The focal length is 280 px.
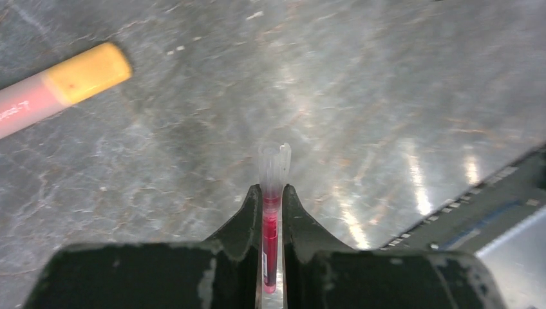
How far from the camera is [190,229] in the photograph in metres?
0.249

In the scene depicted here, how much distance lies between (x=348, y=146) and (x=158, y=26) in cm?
18.5

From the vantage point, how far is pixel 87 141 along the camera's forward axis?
19.7 cm

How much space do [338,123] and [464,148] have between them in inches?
6.75

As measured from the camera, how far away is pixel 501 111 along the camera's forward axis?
0.310 m

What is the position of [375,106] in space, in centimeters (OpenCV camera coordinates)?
(9.1, -4.6, 25.8)

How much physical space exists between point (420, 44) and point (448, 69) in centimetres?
4.5

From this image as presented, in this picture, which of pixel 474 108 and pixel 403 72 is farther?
pixel 474 108

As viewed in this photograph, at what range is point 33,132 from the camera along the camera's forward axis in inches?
7.30

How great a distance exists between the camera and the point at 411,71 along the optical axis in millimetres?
256

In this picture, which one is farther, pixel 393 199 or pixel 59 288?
pixel 393 199

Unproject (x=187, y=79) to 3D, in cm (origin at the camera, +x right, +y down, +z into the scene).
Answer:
(-6.5, -5.5, 20.2)

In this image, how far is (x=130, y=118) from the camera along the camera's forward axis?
20.0 cm

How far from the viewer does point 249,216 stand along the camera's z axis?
98 millimetres

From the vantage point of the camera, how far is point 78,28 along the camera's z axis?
0.172 meters

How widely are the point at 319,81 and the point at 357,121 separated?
56 mm

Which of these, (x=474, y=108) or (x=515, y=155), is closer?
(x=474, y=108)

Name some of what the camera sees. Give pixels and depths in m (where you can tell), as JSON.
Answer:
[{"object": "orange-capped pink marker", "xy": [61, 82], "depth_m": 0.165}, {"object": "red pen", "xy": [271, 226]}, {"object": "grey desk", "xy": [399, 90], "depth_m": 0.260}]
